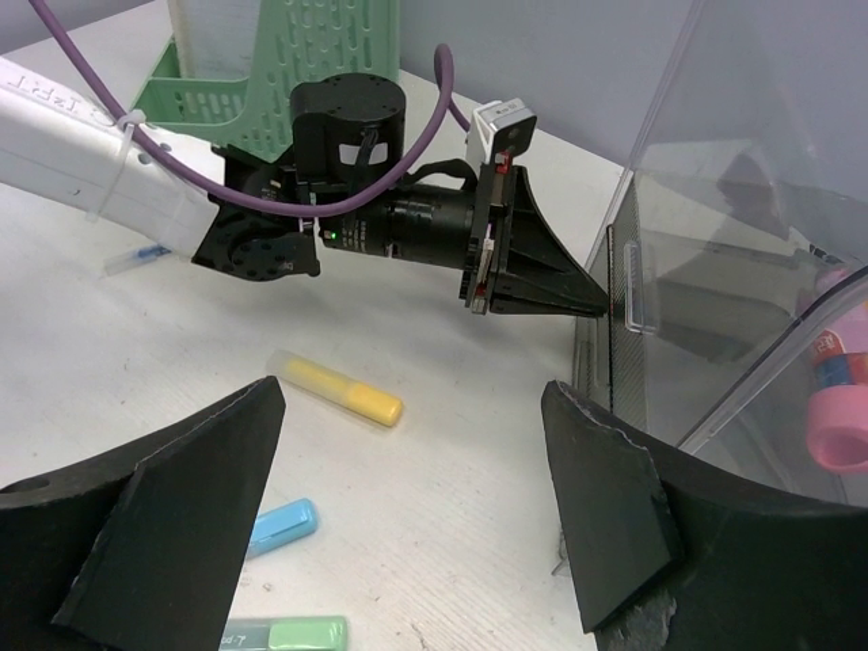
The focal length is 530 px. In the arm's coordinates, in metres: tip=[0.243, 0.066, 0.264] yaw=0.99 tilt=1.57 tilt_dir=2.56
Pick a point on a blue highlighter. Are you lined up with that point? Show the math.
Blue highlighter: pixel (288, 522)
Going straight down, the gripper lands at: (395, 601)
Error right in the picture ≈ -0.074 m
Error up in the picture ≈ 0.044 m
Picture right, in the arm's axes = (cos(yaw), sin(yaw)) = (cos(0.99), sin(0.99)) = (0.549, 0.836)
Picture up, in the arm's axes = (-sin(yaw), cos(yaw)) = (-0.836, 0.549)
Move = error right × picture right + error up × picture up = -0.074 × (0.549, 0.836) + 0.044 × (-0.836, 0.549) = (-0.077, -0.038) m
Goal = tip + move = (0.243, 0.066) + (-0.077, -0.038) = (0.166, 0.028) m
Distance to move = √((-0.077)² + (-0.038)²) = 0.086 m
Lined up (within 0.02 m)? 0.086 ≥ 0.02, so no
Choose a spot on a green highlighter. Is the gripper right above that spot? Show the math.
Green highlighter: pixel (312, 629)
Going straight down, the gripper lands at: (395, 601)
Error right in the picture ≈ -0.051 m
Error up in the picture ≈ -0.018 m
Picture right, in the arm's axes = (cos(yaw), sin(yaw)) = (cos(0.99), sin(0.99)) = (0.549, 0.836)
Picture up, in the arm's axes = (-sin(yaw), cos(yaw)) = (-0.836, 0.549)
Move = error right × picture right + error up × picture up = -0.051 × (0.549, 0.836) + (-0.018) × (-0.836, 0.549) = (-0.013, -0.053) m
Goal = tip + move = (0.243, 0.066) + (-0.013, -0.053) = (0.230, 0.013) m
Distance to move = √((-0.013)² + (-0.053)²) = 0.055 m
Lined up (within 0.02 m)? 0.055 ≥ 0.02, so no
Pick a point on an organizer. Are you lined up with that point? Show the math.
Organizer: pixel (308, 40)
Going straight down, the gripper lands at: (395, 601)
Error right in the picture ≈ -0.095 m
Error up in the picture ≈ 0.384 m
Picture right, in the arm's axes = (cos(yaw), sin(yaw)) = (cos(0.99), sin(0.99)) = (0.549, 0.836)
Picture up, in the arm's axes = (-sin(yaw), cos(yaw)) = (-0.836, 0.549)
Move = error right × picture right + error up × picture up = -0.095 × (0.549, 0.836) + 0.384 × (-0.836, 0.549) = (-0.373, 0.131) m
Goal = tip + move = (0.243, 0.066) + (-0.373, 0.131) = (-0.130, 0.197) m
Distance to move = √((-0.373)² + 0.131²) = 0.395 m
Lined up (within 0.02 m)? 0.395 ≥ 0.02, so no
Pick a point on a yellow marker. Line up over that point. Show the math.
Yellow marker: pixel (377, 406)
Going straight down, the gripper lands at: (395, 601)
Error right in the picture ≈ -0.021 m
Error up in the picture ≈ 0.134 m
Picture right, in the arm's axes = (cos(yaw), sin(yaw)) = (cos(0.99), sin(0.99)) = (0.549, 0.836)
Picture up, in the arm's axes = (-sin(yaw), cos(yaw)) = (-0.836, 0.549)
Move = error right × picture right + error up × picture up = -0.021 × (0.549, 0.836) + 0.134 × (-0.836, 0.549) = (-0.124, 0.056) m
Goal = tip + move = (0.243, 0.066) + (-0.124, 0.056) = (0.119, 0.122) m
Distance to move = √((-0.124)² + 0.056²) = 0.136 m
Lined up before moving (within 0.02 m)? 0.136 ≥ 0.02, so no
